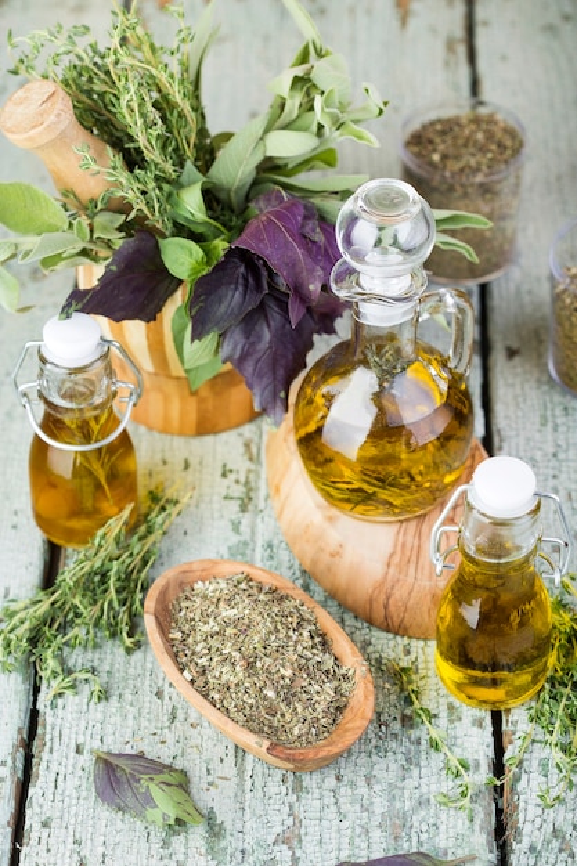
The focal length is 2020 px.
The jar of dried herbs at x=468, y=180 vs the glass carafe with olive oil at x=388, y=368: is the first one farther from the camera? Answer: yes
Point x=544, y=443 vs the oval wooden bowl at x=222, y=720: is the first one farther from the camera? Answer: yes
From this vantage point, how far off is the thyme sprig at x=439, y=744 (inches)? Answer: 36.5
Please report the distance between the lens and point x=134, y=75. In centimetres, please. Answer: 94.8
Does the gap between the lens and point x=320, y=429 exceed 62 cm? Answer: yes
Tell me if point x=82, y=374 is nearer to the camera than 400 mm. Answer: no
